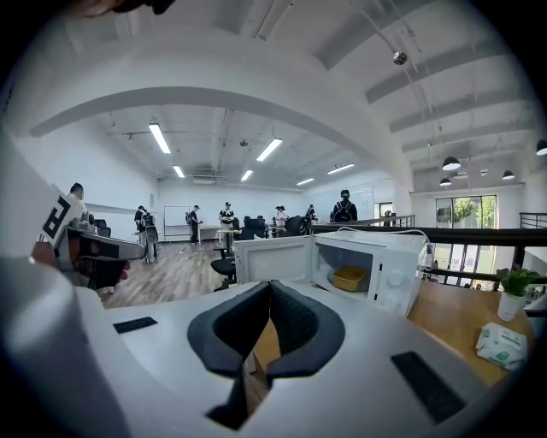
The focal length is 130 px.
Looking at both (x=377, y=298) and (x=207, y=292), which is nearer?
(x=377, y=298)

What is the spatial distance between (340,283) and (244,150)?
16.146ft

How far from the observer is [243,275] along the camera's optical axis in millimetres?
502

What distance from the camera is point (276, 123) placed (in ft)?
10.138

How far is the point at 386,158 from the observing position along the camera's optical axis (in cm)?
220.3

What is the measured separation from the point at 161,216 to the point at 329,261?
6805mm

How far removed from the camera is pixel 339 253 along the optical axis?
701mm

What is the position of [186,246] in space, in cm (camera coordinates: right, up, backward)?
(-338.0, -116.7, -456.3)

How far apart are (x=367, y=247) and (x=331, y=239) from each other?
0.517 ft

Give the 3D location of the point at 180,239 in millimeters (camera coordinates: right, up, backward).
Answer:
(-4195, -1037, -5229)

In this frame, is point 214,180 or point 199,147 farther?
point 214,180

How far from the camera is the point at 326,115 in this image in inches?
51.12

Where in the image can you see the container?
(349,277)

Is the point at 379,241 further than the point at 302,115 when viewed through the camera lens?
No

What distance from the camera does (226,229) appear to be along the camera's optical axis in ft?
12.693

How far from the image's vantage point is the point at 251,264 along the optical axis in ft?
1.700

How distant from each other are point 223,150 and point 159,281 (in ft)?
13.403

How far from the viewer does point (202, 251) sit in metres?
4.058
